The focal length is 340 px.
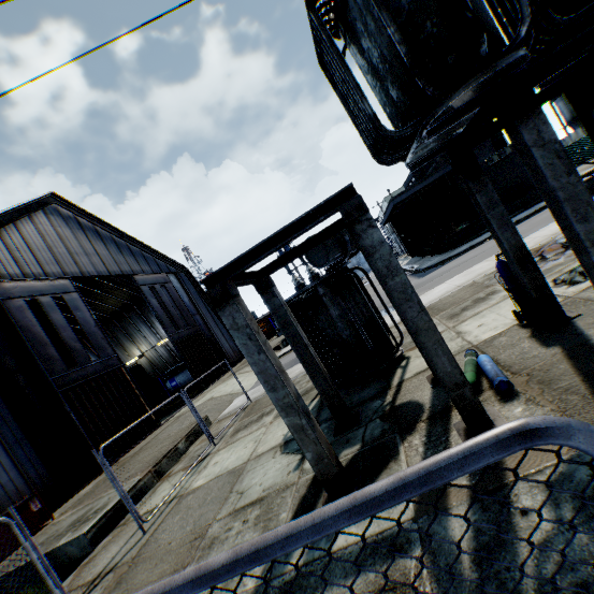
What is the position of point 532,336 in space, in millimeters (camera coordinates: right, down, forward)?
(4262, 726, 6001)

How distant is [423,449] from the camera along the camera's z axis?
15.5ft

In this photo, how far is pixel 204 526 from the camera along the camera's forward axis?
6.38 m

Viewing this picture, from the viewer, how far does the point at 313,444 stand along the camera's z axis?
4762mm

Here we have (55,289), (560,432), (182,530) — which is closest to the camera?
(560,432)

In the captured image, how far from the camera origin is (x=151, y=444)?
1618cm

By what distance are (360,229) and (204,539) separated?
5.82 metres

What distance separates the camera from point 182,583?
39.2 inches

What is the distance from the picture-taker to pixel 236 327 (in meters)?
4.81

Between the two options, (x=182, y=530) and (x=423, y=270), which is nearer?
(x=182, y=530)

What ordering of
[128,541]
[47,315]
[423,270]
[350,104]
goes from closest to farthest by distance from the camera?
[350,104], [128,541], [47,315], [423,270]

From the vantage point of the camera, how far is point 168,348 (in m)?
37.7

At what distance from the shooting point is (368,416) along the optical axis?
6.80m

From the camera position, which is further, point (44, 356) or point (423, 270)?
point (423, 270)

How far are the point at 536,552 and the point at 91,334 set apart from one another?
22.5 meters

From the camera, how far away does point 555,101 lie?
166 ft

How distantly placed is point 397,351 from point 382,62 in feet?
20.3

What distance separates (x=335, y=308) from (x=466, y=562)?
6320 millimetres

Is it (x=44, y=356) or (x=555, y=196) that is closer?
(x=555, y=196)

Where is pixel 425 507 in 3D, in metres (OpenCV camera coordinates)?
(1.45, 2.36, 3.72)

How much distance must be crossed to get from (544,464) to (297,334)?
4432 mm

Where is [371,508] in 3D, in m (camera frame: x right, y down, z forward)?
(0.19, 0.55, 0.86)

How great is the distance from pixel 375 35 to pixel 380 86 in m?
0.96
